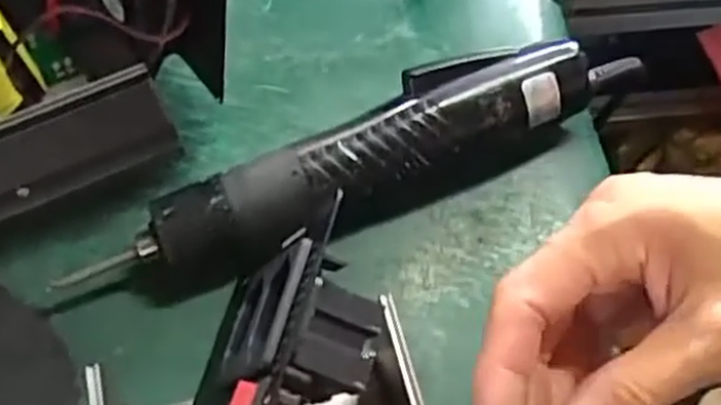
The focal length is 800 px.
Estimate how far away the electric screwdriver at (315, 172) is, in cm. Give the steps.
Opposite edges: (49, 300), (637, 60)
Physical span parallel to the image plane ≈ 27.0 cm
Span in pixels = √((637 − 49)² + (300 − 60)²) = 635 px
Depth = focal length × physical span ÷ span in pixels = 800 × 27.0 ÷ 635 = 34.0 cm
